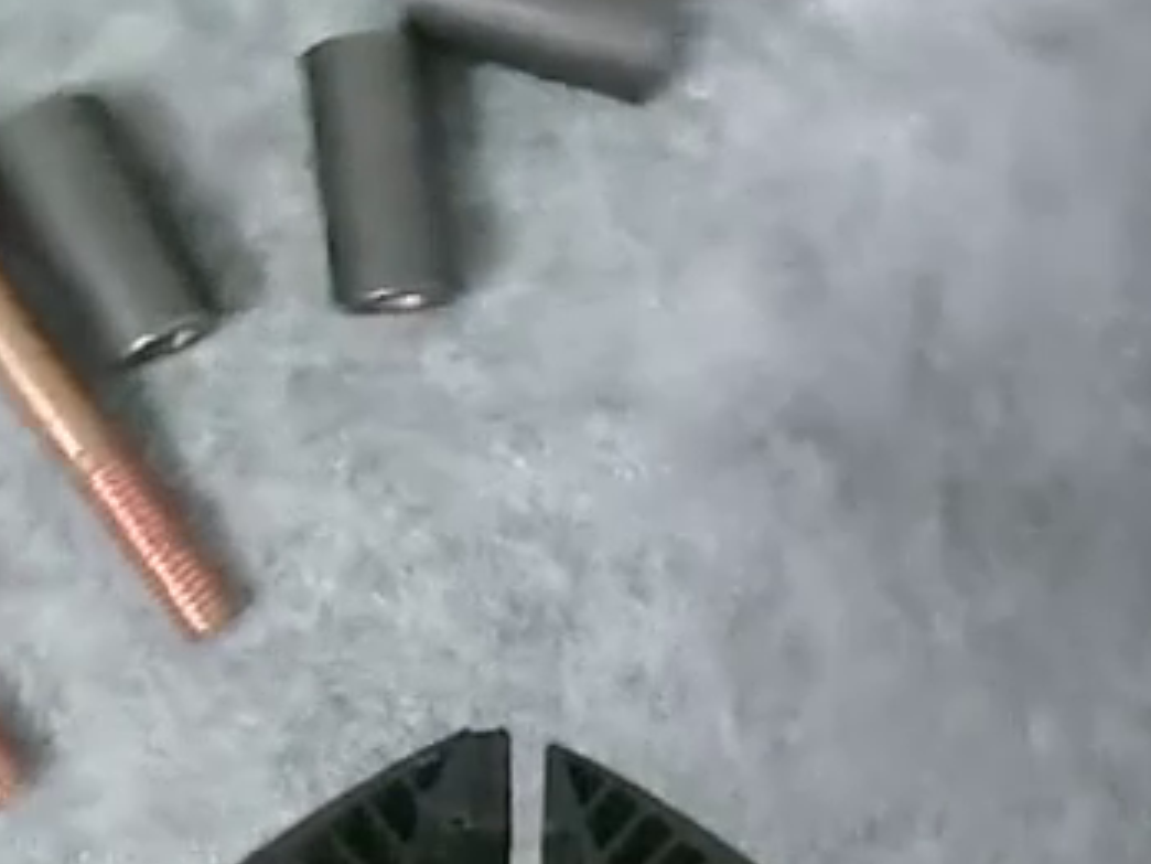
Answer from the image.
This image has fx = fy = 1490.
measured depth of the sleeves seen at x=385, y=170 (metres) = 0.198
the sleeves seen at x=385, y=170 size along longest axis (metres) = 0.036
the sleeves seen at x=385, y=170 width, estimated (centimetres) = 1.5
